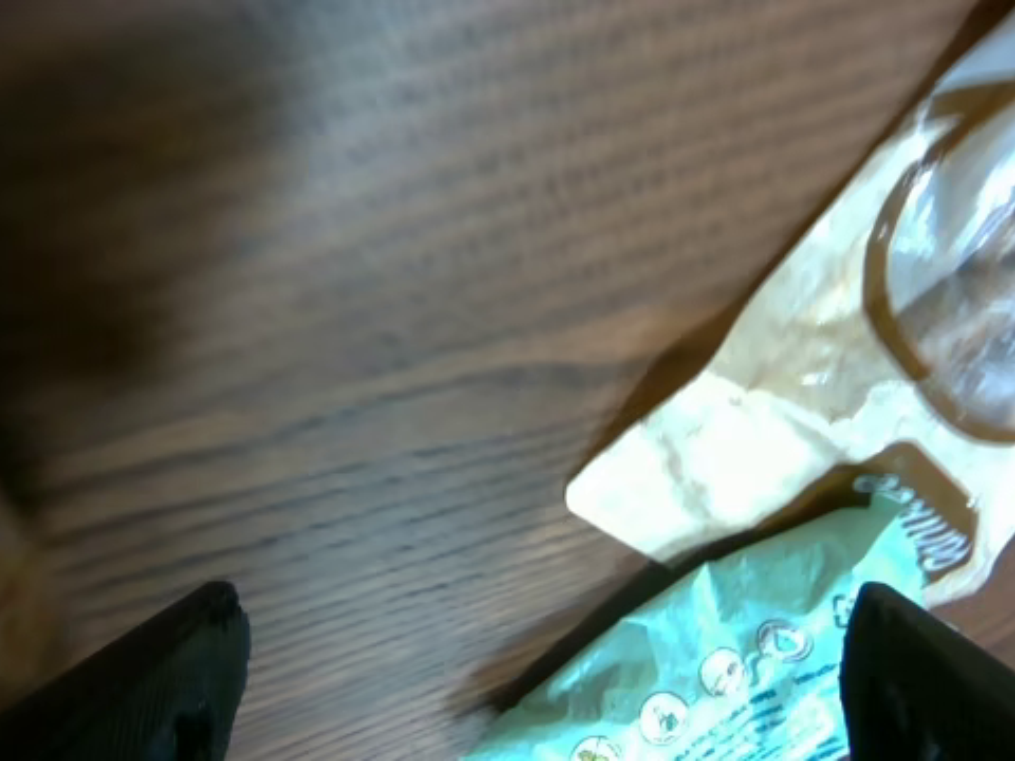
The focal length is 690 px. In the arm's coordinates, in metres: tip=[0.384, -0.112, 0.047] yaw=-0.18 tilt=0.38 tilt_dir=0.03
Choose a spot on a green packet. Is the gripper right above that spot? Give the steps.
Green packet: pixel (707, 679)
Going straight down, the gripper lands at: (415, 453)
Error right in the picture ~ 0.063 m
Error up in the picture ~ -0.061 m
Picture right, in the arm's axes = (cos(yaw), sin(yaw)) = (cos(-0.18), sin(-0.18)) = (0.984, -0.179)
Picture up, in the arm's axes = (-sin(yaw), cos(yaw)) = (0.179, 0.984)
Move = error right * picture right + error up * picture up = 0.063 * (0.984, -0.179) + (-0.061) * (0.179, 0.984) = (0.051, -0.071) m
Goal = tip + move = (0.384, -0.112) + (0.051, -0.071) = (0.435, -0.183) m
Distance to move = sqrt(0.051**2 + (-0.071)**2) = 0.087 m
Lined up (within 0.02 m)? 0.087 >= 0.02, so no
